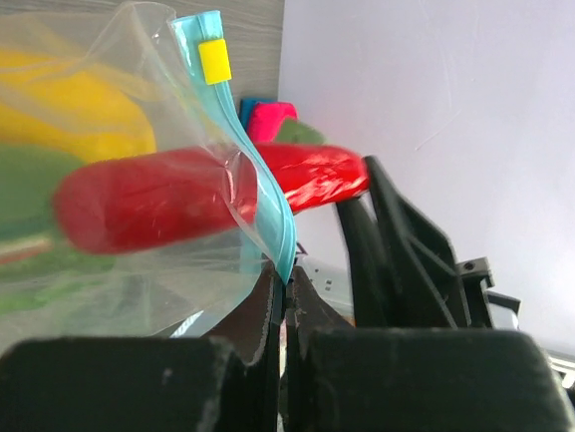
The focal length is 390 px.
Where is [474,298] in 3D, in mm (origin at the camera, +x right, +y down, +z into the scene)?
(100, 44, 207)

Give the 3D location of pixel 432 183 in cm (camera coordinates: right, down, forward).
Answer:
(30.7, -6.9, 81.9)

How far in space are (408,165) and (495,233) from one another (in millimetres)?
232

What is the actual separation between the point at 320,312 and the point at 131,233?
8.9 cm

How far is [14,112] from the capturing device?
0.242m

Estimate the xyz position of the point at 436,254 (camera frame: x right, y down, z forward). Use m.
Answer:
(0.081, 0.021, 0.210)

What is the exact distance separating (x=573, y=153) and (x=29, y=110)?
841mm

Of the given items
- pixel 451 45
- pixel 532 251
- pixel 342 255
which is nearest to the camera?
pixel 451 45

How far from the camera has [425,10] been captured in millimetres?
726

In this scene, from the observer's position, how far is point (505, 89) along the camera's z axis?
2.365ft

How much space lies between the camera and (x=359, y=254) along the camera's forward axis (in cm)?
17.8

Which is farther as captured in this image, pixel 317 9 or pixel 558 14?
pixel 317 9

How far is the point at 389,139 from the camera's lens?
820 millimetres

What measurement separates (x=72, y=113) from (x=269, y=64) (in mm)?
570

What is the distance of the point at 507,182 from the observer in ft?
2.518

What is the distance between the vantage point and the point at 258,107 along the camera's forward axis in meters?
0.654

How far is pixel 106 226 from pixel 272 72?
0.697 meters

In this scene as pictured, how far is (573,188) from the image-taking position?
732 mm

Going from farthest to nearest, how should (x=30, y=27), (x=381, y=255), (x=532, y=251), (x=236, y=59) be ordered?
(x=532, y=251) > (x=236, y=59) > (x=30, y=27) > (x=381, y=255)

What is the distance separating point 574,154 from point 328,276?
1.728 feet

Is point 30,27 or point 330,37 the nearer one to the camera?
point 30,27

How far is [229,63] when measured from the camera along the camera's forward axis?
1.970 feet
